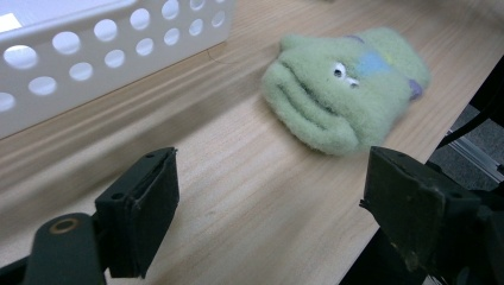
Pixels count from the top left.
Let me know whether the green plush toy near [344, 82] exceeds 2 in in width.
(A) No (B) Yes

(B) Yes

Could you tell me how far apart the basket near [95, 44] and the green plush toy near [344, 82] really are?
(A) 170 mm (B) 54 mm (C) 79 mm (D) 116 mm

(D) 116 mm

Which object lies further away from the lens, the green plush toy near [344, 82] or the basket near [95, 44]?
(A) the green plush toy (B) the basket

(A) the green plush toy

